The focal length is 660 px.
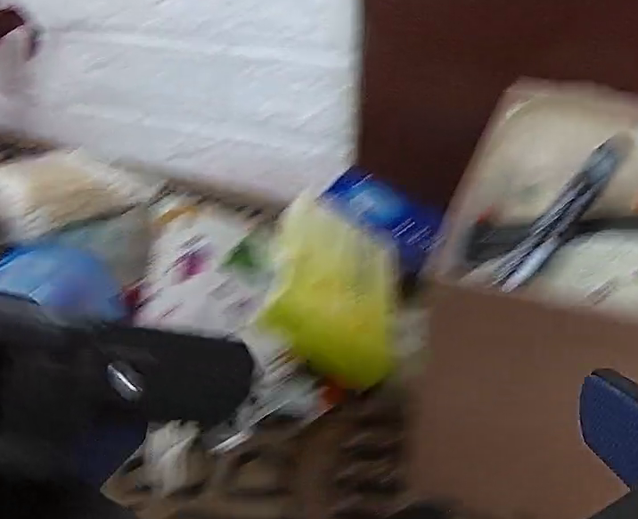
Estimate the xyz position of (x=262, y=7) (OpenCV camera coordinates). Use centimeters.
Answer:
(-4.8, -20.3, 51.3)

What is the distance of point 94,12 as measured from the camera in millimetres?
578

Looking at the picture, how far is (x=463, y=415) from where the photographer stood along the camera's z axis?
9.49 inches

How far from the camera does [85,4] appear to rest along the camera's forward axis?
22.74 inches

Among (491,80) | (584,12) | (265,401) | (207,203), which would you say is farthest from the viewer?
(207,203)

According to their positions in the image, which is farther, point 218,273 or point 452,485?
point 218,273

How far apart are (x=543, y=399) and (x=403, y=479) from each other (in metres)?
0.083

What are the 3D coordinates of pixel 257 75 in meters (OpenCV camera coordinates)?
(-0.053, -0.153, 0.542)

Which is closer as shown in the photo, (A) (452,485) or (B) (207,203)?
(A) (452,485)

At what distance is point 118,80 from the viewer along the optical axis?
1.972ft

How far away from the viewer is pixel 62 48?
0.612 m

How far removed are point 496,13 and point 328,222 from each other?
195mm

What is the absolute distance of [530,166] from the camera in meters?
0.335

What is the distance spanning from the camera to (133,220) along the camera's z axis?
0.379 m

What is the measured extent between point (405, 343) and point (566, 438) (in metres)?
0.120

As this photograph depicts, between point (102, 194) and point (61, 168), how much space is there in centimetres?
3.3

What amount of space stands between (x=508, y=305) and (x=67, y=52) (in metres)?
0.554

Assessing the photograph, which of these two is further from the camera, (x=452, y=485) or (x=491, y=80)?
(x=491, y=80)

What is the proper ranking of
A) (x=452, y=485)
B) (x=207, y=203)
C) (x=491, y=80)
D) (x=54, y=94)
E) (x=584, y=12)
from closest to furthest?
(x=452, y=485)
(x=584, y=12)
(x=491, y=80)
(x=207, y=203)
(x=54, y=94)

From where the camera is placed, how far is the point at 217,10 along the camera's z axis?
1.740ft

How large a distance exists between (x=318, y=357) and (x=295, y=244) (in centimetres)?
6.1

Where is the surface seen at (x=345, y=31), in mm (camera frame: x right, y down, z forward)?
(19, -176, 496)

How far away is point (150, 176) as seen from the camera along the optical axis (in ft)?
1.980
